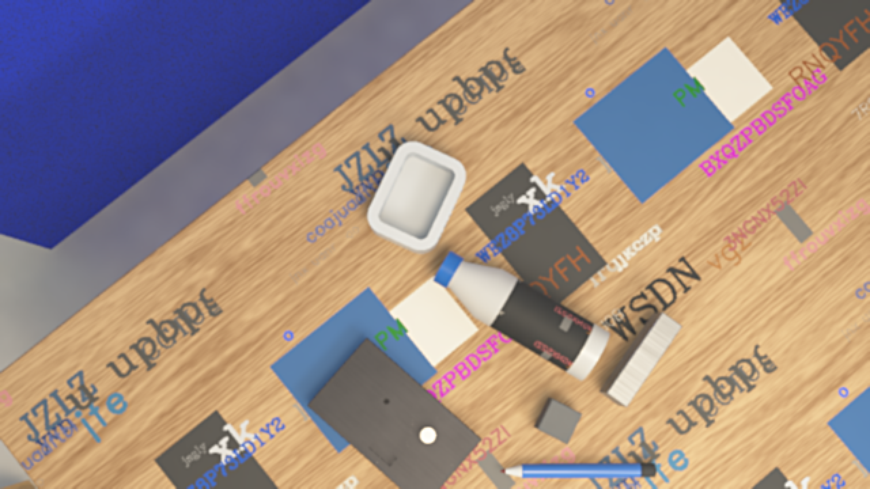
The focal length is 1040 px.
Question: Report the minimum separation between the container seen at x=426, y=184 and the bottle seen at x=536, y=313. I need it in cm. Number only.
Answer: 1.4

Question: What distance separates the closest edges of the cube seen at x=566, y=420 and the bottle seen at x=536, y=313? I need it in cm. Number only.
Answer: 2.4

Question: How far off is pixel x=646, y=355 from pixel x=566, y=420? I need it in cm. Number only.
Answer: 8.5

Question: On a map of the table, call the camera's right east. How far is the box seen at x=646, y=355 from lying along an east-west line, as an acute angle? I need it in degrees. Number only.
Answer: 54

